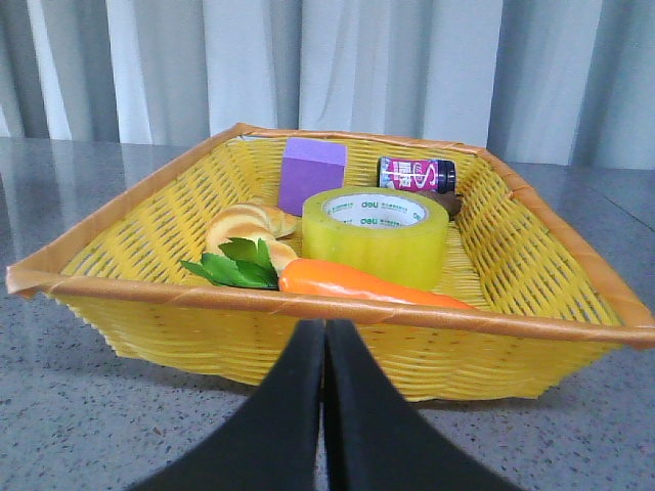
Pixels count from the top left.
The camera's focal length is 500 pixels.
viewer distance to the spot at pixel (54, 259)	24.1 cm
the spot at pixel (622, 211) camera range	57.6 cm
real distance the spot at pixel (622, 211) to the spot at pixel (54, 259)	57.6 cm
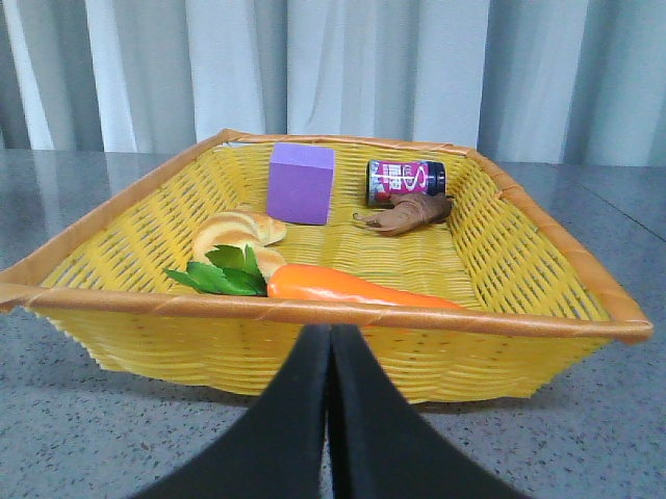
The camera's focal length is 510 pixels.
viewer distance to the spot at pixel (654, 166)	75.7 cm
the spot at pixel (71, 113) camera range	75.9 cm
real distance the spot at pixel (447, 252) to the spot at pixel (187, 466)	39.8 cm
